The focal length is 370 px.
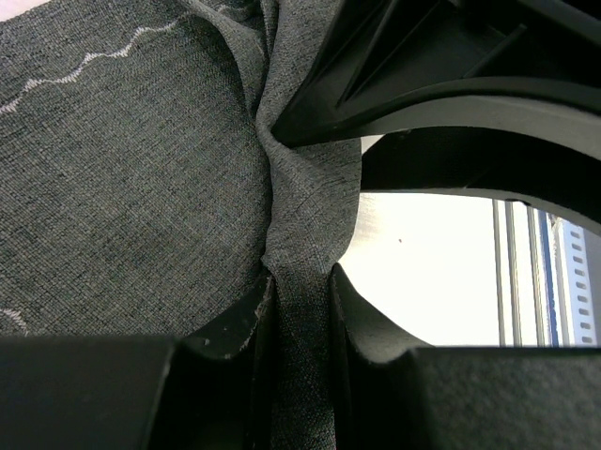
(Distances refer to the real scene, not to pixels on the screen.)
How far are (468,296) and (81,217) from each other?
21.3 cm

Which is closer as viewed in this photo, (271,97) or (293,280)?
(293,280)

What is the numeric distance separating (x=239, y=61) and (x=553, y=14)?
11.8 cm

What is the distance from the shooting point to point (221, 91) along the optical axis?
16.2 centimetres

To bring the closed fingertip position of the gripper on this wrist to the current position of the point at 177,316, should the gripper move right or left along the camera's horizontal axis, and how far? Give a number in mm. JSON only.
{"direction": "left", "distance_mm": 46}

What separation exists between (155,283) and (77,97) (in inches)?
2.87

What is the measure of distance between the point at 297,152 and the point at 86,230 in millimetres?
81

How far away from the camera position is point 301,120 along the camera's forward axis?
136 mm

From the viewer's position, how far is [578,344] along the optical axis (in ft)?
0.112

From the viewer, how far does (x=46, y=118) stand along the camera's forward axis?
12.5 cm

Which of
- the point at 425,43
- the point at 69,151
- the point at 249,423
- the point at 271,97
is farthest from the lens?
the point at 271,97

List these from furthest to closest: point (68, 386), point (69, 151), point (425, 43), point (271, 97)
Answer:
point (271, 97) → point (69, 151) → point (425, 43) → point (68, 386)

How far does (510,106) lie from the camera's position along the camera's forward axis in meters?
0.076

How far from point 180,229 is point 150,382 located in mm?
114

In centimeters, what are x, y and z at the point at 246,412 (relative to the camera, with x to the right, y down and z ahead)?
(-1.1, 3.5, 6.8)

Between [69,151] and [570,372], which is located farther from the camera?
[69,151]

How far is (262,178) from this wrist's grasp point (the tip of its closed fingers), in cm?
4.6

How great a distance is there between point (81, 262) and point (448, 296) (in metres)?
0.190

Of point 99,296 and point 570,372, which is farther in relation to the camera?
point 99,296

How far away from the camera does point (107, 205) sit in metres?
0.131

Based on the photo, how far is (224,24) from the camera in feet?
0.502

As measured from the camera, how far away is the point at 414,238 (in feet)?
0.700

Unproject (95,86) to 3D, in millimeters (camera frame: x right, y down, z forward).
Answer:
(-78, -52, 135)

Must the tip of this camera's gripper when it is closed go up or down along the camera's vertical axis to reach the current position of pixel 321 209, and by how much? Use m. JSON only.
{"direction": "up", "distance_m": 0.025}

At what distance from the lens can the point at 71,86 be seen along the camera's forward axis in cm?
13.0

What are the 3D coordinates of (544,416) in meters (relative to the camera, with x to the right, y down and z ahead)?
(0.020, 0.016, 0.030)

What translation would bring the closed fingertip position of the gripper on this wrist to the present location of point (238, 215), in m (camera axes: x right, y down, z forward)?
(-0.027, -0.023, 0.007)
